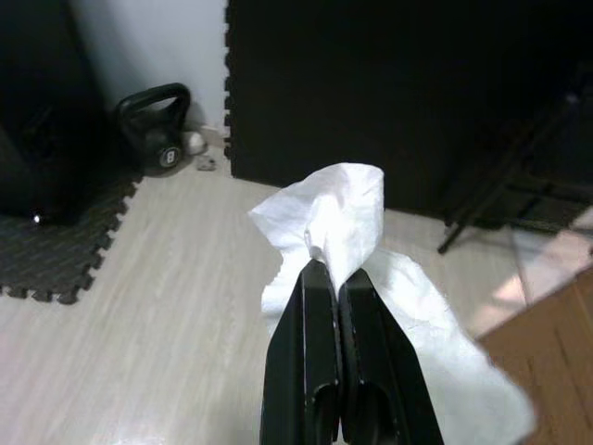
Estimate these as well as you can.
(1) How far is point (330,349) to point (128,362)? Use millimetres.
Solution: 838mm
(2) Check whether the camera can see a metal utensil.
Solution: no
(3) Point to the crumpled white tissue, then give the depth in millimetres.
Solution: (335,207), 108mm
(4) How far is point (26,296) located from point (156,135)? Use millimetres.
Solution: 472mm
